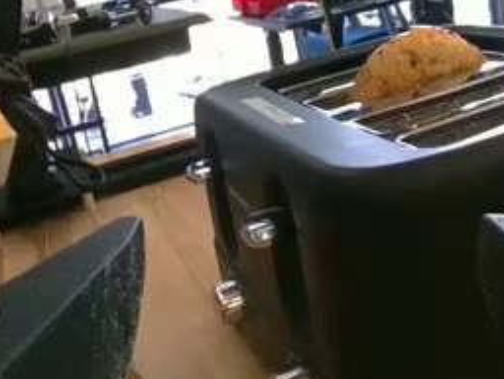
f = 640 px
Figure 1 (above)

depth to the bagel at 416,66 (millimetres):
374
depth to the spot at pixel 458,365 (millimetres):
261
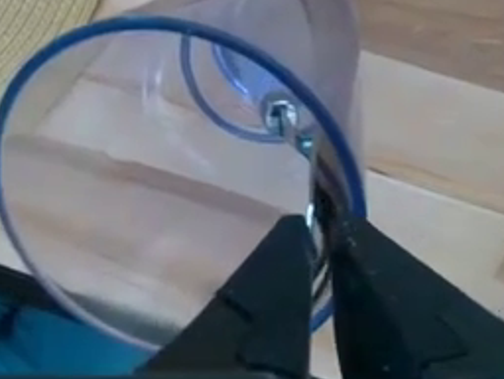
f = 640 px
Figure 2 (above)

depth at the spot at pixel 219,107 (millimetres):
294
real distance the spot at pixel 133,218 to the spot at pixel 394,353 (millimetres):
275
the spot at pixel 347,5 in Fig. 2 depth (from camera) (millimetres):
257
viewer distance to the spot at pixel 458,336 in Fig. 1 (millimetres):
257
